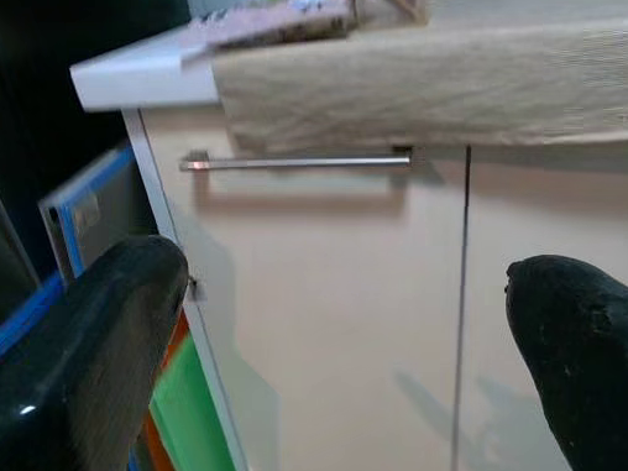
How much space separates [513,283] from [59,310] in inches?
3.22

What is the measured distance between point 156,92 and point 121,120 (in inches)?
3.36

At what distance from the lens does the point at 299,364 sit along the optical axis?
0.583 metres

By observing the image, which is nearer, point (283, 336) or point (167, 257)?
point (167, 257)

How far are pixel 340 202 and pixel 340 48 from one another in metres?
0.137

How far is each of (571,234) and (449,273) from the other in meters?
0.109

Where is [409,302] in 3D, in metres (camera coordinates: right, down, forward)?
(0.095, 0.066, 0.498)

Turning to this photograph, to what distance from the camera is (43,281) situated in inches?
21.59

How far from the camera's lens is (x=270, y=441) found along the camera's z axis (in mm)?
687

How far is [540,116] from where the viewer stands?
35.4 centimetres

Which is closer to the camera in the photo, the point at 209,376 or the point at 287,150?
the point at 287,150

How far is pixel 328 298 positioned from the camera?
1.700 feet

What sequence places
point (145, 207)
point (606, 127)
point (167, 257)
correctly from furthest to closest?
point (145, 207)
point (606, 127)
point (167, 257)

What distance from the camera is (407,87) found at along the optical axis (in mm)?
369

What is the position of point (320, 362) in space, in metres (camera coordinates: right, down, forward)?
(0.007, 0.145, 0.573)

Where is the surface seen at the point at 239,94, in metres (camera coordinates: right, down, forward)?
(-0.062, -0.116, 0.405)

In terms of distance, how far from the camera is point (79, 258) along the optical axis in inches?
16.26

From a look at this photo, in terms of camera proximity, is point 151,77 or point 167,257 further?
point 151,77

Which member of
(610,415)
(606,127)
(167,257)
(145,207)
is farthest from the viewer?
(145,207)

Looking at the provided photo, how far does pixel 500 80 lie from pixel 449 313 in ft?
0.773

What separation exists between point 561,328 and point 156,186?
0.457m

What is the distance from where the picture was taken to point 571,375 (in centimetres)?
8.0

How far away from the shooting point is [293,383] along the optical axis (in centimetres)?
60.5
